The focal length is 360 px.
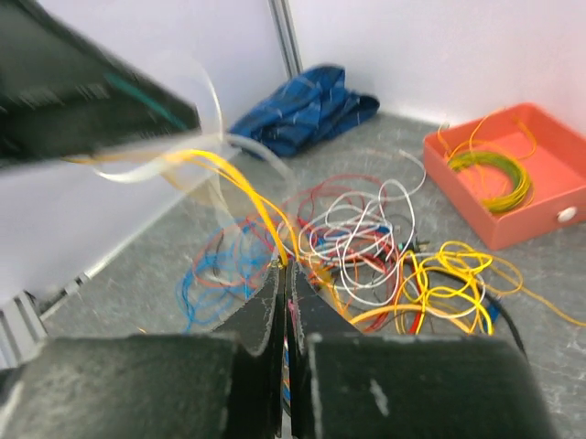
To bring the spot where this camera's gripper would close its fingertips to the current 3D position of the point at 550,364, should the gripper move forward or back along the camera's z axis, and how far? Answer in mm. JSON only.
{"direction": "forward", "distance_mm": 216}

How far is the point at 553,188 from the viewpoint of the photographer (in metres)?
0.506

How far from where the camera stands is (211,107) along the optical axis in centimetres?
75.1

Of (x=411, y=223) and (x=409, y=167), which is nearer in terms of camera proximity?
(x=411, y=223)

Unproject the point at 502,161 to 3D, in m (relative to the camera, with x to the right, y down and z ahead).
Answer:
(0.325, -0.091, 0.547)

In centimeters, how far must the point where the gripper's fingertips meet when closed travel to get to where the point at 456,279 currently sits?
35.4

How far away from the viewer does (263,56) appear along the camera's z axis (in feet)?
2.603

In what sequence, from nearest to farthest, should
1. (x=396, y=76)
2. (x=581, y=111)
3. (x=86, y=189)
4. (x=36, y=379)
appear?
(x=36, y=379)
(x=581, y=111)
(x=86, y=189)
(x=396, y=76)

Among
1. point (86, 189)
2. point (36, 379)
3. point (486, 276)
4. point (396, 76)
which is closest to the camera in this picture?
point (36, 379)

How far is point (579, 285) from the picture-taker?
0.411 meters

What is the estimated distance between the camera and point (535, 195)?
506 mm

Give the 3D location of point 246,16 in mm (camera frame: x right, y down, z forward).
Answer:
(-91, -419, 727)

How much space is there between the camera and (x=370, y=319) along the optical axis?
0.441 metres

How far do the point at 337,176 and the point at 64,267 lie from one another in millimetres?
530

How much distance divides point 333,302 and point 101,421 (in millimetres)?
453

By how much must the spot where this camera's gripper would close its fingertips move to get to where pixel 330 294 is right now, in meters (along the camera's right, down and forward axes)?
(0.053, 0.078, 0.327)

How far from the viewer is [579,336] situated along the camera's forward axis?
1.235ft

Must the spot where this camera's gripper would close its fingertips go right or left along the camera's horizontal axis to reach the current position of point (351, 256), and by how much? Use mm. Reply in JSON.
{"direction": "right", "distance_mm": 82}

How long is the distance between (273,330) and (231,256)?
1.627 feet

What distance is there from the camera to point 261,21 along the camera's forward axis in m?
0.756

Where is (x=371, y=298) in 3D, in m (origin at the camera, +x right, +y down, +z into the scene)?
(0.103, 0.101, 0.461)

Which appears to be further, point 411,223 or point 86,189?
point 86,189

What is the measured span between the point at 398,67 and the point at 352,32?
11.7cm

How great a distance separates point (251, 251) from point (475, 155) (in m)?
0.389

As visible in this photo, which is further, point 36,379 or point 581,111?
point 581,111

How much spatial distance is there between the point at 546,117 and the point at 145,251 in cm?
68.0

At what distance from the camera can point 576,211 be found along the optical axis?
44.4 centimetres
